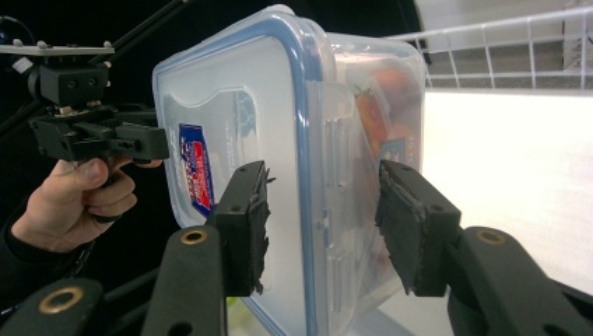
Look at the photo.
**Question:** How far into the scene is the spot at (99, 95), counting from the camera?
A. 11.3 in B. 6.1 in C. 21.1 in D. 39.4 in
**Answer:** A

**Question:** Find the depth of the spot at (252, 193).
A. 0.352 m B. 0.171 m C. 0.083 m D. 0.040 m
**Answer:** C

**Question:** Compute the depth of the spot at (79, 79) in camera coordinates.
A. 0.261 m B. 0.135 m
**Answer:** A

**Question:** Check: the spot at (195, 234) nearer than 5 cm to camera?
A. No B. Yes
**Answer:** A

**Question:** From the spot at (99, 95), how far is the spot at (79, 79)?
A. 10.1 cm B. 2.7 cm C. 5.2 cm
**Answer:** B

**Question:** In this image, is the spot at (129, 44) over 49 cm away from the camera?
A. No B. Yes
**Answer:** B

